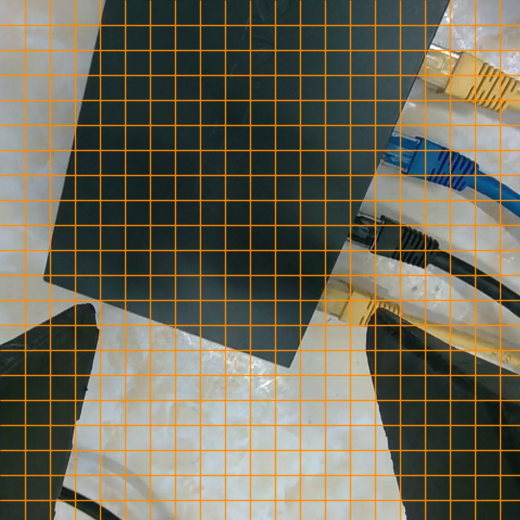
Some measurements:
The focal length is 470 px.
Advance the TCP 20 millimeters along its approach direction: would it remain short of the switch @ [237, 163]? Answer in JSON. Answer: {"value": true}
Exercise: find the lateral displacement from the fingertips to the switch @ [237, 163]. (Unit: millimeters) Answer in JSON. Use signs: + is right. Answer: {"right_mm": 4}
